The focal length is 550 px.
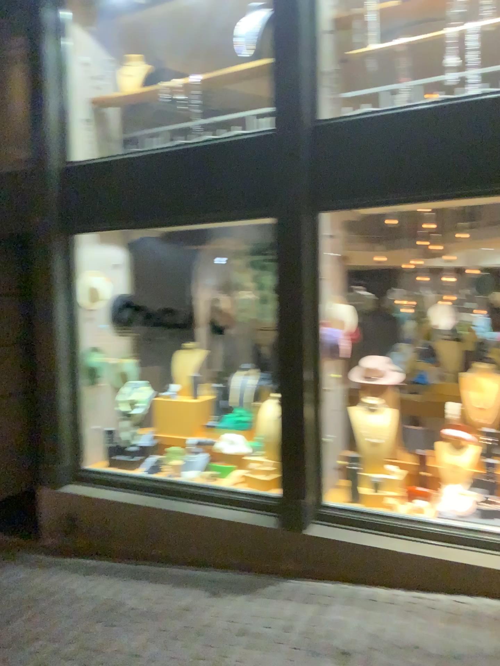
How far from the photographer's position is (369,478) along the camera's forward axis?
136 inches

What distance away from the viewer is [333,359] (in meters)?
3.44

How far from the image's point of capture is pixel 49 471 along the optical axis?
4371 millimetres

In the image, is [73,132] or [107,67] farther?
[107,67]

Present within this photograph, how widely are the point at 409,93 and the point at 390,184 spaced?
180cm

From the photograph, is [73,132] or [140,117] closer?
[73,132]

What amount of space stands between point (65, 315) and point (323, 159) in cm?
224

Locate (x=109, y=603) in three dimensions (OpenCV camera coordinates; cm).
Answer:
(-80, 160, 319)

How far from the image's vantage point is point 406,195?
3.09 m

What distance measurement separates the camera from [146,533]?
387 cm

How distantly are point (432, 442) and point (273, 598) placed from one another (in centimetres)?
142

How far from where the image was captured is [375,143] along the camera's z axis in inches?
123

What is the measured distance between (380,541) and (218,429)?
5.95ft

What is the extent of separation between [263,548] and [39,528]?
2075 millimetres

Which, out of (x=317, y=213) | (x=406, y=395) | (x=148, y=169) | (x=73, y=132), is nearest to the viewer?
(x=317, y=213)

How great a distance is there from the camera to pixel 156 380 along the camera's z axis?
4891mm

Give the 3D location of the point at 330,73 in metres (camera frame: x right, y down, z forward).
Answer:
(0.49, -1.53, 3.35)

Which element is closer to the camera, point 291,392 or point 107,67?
point 291,392

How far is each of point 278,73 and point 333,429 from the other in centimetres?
222

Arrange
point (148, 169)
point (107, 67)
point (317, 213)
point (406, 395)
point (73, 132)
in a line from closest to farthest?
point (317, 213)
point (406, 395)
point (148, 169)
point (73, 132)
point (107, 67)

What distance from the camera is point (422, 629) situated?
261cm

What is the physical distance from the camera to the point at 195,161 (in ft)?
12.2

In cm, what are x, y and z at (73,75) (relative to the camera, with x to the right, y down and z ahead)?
(-131, -186, 412)
